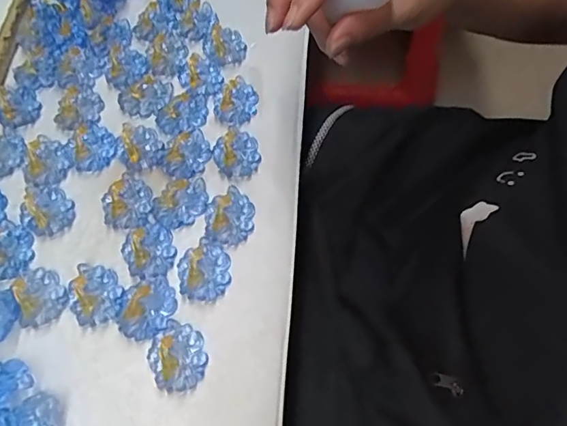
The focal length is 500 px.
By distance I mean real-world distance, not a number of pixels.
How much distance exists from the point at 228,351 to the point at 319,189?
0.198 meters

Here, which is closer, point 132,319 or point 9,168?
point 132,319

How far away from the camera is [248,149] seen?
33.5 centimetres

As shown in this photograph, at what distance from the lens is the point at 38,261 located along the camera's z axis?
301 millimetres

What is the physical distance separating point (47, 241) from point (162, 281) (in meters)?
0.079

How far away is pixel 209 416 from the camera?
0.262 m

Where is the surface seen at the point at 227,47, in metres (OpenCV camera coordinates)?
(-0.041, -0.123, 0.370)

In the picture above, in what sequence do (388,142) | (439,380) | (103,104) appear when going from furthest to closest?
(388,142) → (103,104) → (439,380)

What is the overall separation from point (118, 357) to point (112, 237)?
2.90 inches

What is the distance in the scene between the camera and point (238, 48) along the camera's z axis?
37.3 cm

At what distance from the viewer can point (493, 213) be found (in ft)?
0.939

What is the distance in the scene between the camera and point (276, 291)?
294mm

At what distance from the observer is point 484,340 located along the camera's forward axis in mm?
270

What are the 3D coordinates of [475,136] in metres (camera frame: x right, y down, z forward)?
(0.165, -0.065, 0.427)

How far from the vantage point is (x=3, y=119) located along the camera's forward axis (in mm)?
350

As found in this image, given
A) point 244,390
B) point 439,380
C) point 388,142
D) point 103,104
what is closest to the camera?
point 244,390

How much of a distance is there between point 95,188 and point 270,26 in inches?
6.04

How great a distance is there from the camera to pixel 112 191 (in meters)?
0.307

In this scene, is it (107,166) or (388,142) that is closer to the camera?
(107,166)

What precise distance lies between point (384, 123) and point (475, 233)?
0.202 m

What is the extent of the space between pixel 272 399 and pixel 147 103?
8.51 inches

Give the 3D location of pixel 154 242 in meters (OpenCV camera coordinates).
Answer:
(-0.079, 0.018, 0.303)
